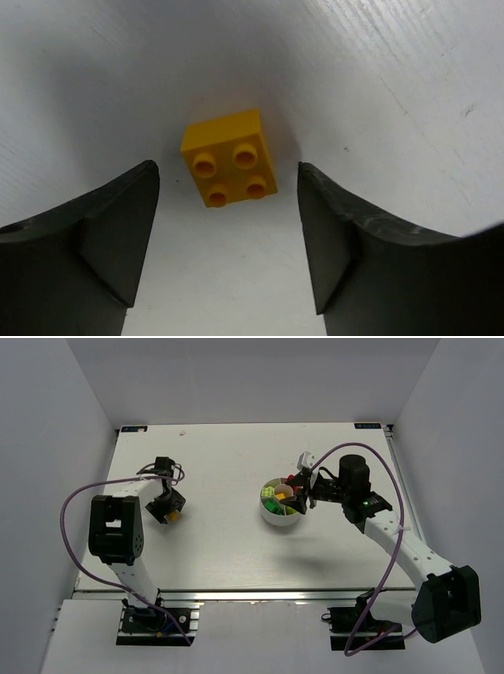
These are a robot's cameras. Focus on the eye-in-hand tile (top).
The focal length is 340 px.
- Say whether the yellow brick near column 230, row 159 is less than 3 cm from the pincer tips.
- Yep.
